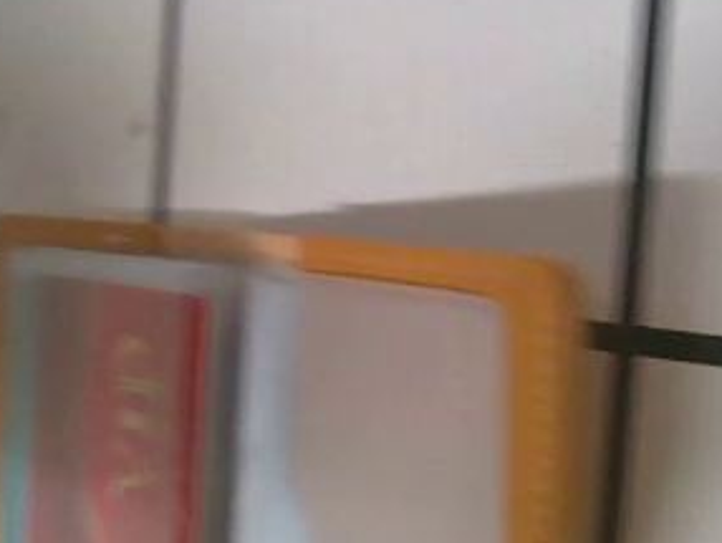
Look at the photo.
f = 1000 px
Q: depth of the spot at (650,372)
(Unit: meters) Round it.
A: Approximately 0.13 meters
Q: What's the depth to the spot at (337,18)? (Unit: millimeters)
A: Approximately 167 millimeters
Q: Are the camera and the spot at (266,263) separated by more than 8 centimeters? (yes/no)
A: Yes
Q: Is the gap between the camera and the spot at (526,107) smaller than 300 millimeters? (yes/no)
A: Yes
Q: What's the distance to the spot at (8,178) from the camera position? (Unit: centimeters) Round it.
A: Approximately 23 centimeters
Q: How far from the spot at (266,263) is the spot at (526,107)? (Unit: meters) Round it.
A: Approximately 0.05 meters
